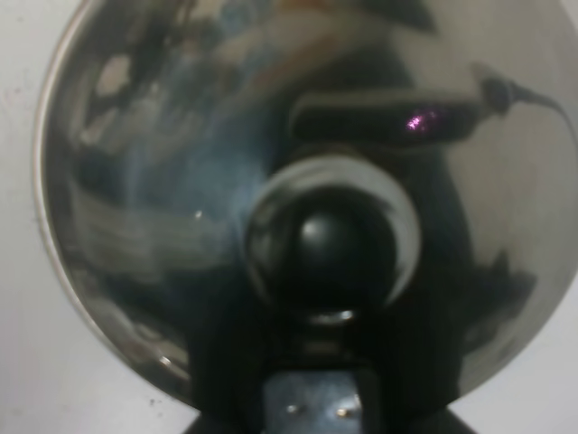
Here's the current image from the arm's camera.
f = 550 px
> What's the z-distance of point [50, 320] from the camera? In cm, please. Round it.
Close to 22 centimetres.
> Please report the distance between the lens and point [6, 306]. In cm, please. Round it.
It's 21 centimetres away.
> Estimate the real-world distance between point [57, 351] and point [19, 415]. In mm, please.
It comes to 40 millimetres.
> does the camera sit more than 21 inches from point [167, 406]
No.
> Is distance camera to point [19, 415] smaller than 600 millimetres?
Yes.
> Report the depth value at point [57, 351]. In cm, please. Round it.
About 24 centimetres from the camera.
